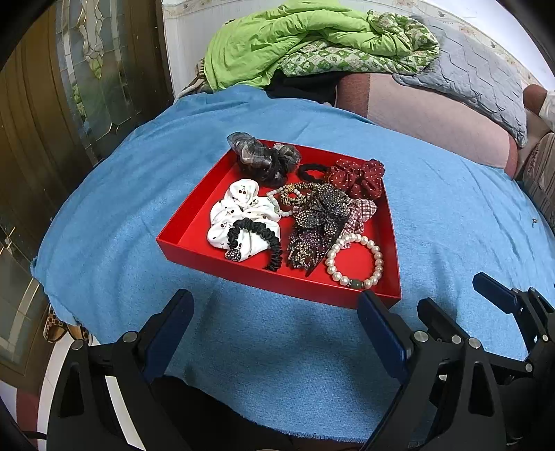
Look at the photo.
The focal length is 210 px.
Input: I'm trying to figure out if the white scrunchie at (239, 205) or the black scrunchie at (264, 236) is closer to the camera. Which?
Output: the black scrunchie
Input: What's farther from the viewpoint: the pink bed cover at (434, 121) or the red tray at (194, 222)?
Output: the pink bed cover
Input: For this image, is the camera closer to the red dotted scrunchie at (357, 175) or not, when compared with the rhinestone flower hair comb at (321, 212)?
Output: no
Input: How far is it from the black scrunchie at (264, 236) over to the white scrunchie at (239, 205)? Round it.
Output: 6 centimetres
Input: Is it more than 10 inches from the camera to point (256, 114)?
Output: yes
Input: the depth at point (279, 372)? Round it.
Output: 15 centimetres
